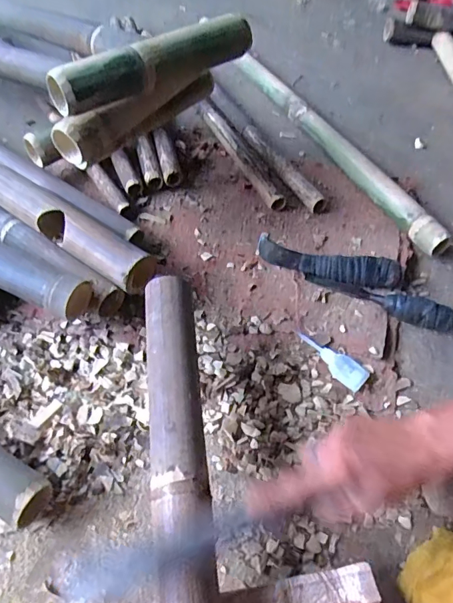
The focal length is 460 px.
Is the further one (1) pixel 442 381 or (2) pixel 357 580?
(1) pixel 442 381

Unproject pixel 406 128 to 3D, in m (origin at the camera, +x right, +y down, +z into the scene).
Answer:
(0.356, -0.343, 0.904)

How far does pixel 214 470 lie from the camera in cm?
49.3

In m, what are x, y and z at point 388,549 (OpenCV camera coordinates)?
(0.161, 0.247, 0.456)

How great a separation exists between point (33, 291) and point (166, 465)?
0.257m

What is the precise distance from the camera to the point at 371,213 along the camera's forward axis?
2.409ft

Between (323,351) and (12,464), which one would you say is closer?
(12,464)

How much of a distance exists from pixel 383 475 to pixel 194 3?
1.419m

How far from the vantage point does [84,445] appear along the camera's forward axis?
1.588 feet

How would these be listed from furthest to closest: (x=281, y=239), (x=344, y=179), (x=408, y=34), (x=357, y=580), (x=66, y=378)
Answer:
(x=408, y=34)
(x=344, y=179)
(x=281, y=239)
(x=66, y=378)
(x=357, y=580)

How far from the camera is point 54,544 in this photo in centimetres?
43.7

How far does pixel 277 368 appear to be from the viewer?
54.7 cm

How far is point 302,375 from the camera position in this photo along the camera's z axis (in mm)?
560

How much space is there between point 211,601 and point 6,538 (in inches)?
8.50

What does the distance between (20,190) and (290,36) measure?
838mm

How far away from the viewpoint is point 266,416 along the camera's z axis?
528 mm

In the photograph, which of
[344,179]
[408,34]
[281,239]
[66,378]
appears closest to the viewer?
[66,378]

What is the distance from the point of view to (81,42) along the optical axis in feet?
2.009

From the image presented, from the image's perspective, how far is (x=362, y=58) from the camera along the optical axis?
1076 mm

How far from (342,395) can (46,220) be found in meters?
0.434

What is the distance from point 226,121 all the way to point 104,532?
70.0cm

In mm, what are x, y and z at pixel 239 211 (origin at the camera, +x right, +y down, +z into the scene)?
(21, -142, 721)

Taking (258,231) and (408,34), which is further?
(408,34)
